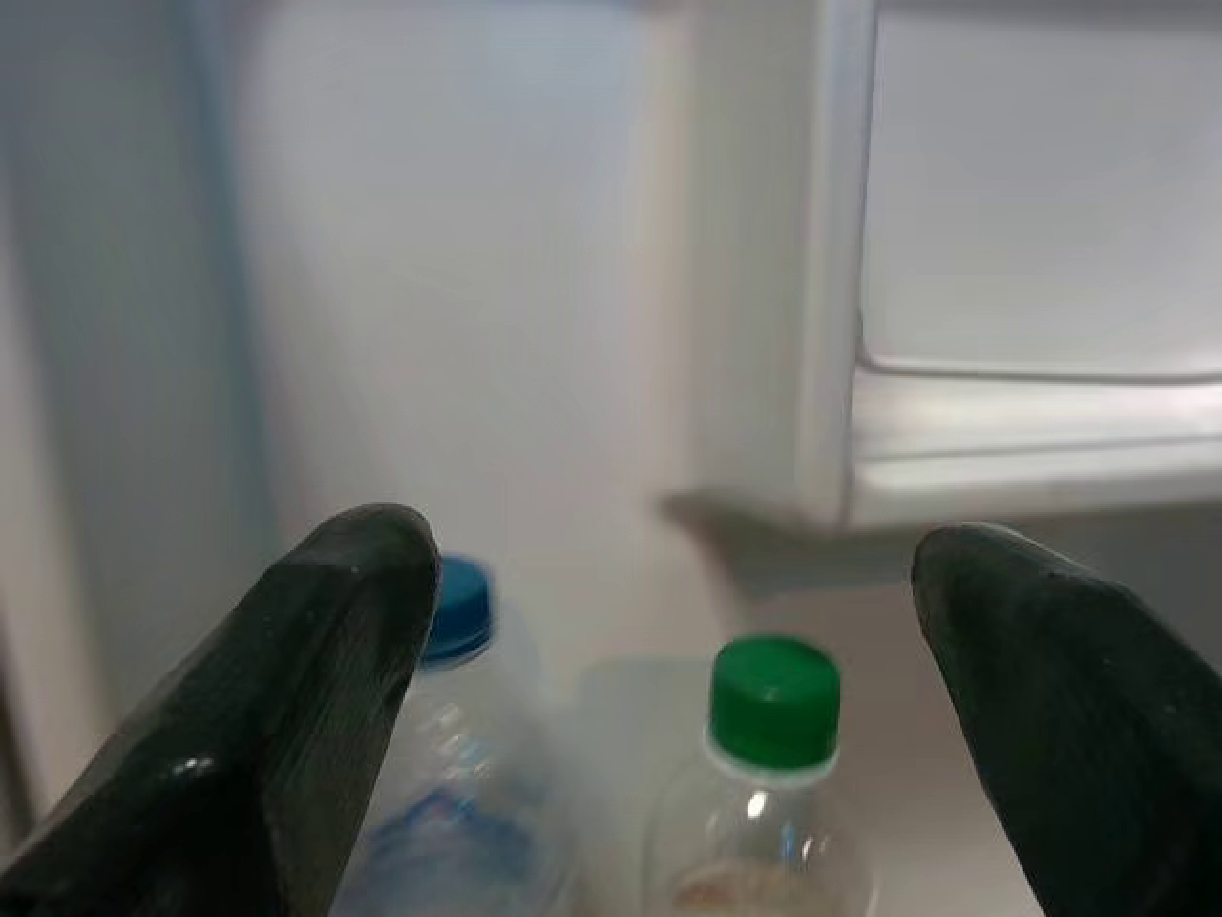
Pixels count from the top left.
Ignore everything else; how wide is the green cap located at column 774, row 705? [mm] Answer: 29 mm
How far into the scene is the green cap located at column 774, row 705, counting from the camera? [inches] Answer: 6.9 in
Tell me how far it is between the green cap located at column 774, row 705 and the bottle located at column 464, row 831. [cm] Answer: 7.8 cm
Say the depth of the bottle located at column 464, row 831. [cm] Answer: 18.2 cm
